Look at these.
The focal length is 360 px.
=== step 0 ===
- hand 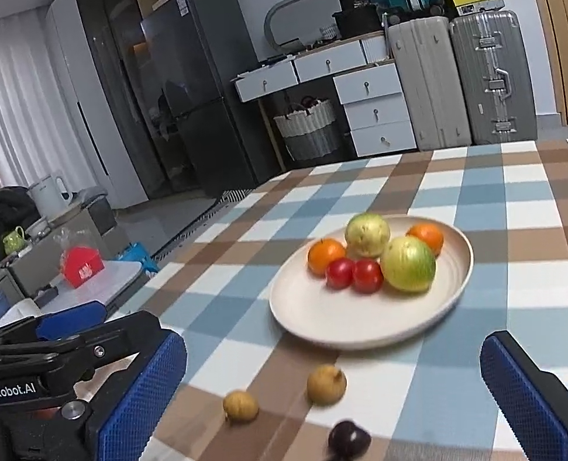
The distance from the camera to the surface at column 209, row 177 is 2571 mm.
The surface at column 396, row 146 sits 1850 mm from the camera.
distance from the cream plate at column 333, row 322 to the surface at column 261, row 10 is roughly 2524 mm
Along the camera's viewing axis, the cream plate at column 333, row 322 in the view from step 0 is 318 mm out.
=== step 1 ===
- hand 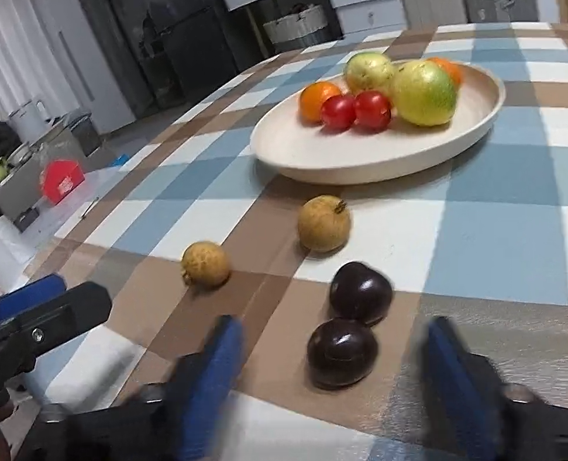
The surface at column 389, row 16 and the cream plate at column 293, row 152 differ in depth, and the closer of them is the cream plate at column 293, row 152.
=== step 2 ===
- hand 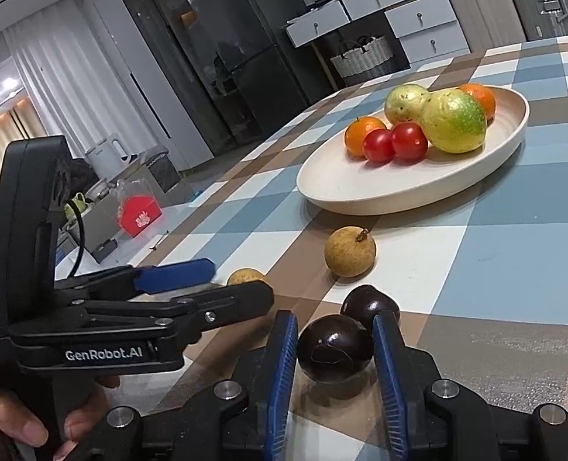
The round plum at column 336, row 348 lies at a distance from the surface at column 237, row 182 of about 412 mm.
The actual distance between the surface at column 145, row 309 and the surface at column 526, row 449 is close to 145 mm.
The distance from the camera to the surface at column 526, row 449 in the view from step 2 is 57 mm.
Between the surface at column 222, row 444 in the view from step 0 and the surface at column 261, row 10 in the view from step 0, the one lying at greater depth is the surface at column 261, row 10 in the view from step 0.
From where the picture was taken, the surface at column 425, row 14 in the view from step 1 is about 1409 mm away.
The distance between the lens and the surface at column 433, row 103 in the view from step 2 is 229 mm.
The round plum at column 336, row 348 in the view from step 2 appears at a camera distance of 121 mm.
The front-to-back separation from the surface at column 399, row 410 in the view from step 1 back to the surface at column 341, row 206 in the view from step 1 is 65 mm.
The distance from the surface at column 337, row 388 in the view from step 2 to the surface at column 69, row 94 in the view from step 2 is 3827 mm.
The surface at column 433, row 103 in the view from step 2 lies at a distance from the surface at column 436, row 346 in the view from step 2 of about 175 mm.
